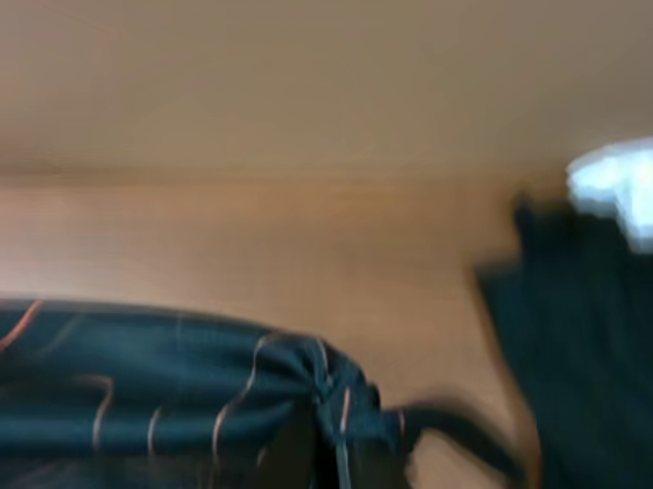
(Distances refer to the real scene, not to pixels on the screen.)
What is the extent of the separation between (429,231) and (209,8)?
29.6 cm

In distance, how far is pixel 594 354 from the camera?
0.434 metres

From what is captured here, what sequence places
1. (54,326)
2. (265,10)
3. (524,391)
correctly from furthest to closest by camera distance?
(54,326)
(524,391)
(265,10)

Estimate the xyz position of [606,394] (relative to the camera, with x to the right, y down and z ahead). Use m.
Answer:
(0.222, 0.119, 0.417)

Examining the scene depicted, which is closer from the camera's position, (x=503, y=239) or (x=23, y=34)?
(x=23, y=34)

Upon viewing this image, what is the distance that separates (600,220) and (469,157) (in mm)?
137

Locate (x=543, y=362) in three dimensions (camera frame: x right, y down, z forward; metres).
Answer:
(0.181, 0.098, 0.439)

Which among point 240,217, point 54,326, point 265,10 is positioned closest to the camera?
point 265,10

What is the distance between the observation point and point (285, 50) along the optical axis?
40.7 centimetres

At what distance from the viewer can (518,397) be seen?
1.478 ft

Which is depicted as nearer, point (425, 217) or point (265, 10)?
point (265, 10)

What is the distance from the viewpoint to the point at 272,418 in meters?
0.440

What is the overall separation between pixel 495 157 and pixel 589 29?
163mm

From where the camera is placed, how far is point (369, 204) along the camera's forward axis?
0.558 metres

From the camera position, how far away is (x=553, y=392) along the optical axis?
1.402 ft

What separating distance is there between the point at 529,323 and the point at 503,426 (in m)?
0.089

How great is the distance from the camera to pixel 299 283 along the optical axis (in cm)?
51.4

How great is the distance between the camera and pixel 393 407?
17.74 inches

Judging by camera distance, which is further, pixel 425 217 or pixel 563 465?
pixel 425 217

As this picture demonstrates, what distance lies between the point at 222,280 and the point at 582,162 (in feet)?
1.273

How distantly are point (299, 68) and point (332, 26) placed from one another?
50 millimetres

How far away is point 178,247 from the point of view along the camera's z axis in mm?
541

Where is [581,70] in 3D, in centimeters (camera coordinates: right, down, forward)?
(20.9, -14.3, 42.4)
